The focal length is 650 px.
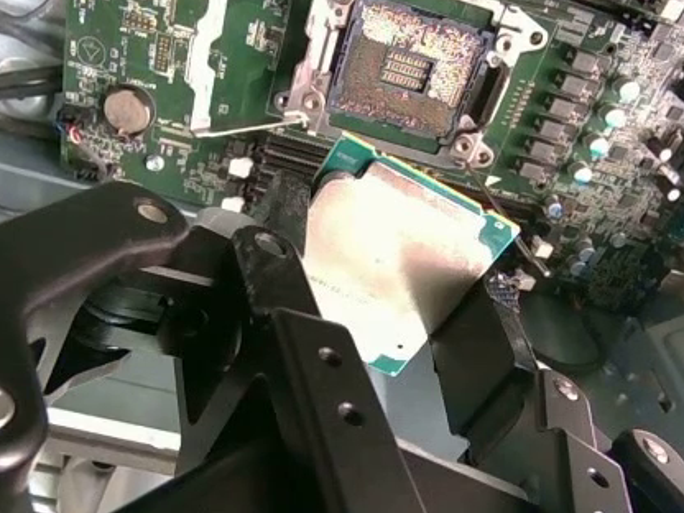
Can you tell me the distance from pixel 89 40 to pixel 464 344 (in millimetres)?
222

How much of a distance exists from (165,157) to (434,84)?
0.128 m

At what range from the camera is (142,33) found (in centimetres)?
27.8

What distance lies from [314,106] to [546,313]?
15.7cm

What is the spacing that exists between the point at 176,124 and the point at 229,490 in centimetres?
25.3

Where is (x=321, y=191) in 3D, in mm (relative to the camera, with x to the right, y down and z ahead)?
(-4, -13, 138)

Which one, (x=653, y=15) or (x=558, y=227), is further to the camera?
(x=558, y=227)

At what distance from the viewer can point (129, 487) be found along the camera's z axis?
36.4 cm

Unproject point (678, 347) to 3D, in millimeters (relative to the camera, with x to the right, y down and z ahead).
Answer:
(146, 40, 280)

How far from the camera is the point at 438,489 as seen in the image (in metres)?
0.084

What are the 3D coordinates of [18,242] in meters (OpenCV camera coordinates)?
(-0.043, -0.002, 0.086)

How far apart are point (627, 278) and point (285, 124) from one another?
19.2 centimetres

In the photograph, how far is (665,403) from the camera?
0.268m

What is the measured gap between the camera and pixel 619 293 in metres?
0.342

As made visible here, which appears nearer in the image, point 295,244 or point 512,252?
point 295,244

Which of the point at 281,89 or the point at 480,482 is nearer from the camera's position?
the point at 480,482

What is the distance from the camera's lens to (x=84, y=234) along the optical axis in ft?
0.307

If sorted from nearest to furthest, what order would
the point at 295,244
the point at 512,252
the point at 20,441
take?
the point at 20,441
the point at 295,244
the point at 512,252

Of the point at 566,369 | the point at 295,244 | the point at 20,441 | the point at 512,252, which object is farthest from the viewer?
the point at 512,252

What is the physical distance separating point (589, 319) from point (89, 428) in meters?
0.250

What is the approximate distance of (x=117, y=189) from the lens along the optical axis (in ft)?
0.350

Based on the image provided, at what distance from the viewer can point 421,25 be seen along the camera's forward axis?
271 mm

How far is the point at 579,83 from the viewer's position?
0.913 ft
